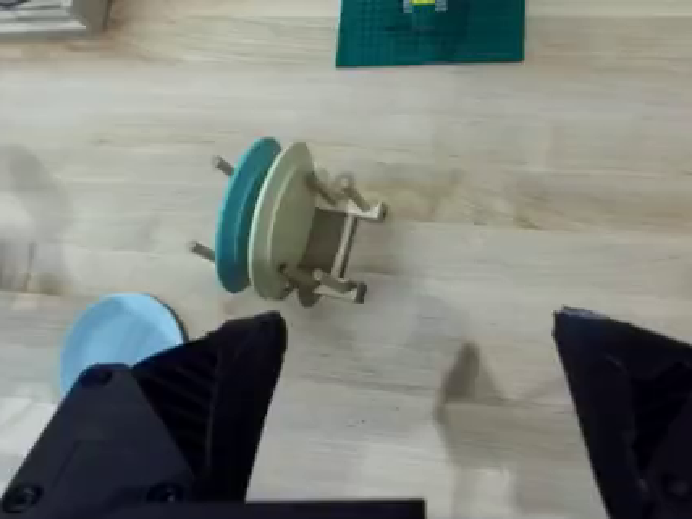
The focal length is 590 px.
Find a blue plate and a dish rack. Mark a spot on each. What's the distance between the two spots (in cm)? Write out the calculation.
Blue plate: at (120, 338), depth ≈ 50.1 cm
Dish rack: at (316, 243), depth ≈ 48.6 cm
Difference in the image plane ≈ 18.6 cm
Depth difference = 50.1 − 48.6 = 1.5 cm
Straight-line distance = √(difference in the image plane² + depth difference²) = √(18.6² + 1.5²) = 18.7 cm
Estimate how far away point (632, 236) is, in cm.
44.5
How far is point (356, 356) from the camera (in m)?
0.466
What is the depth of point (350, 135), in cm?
50.4
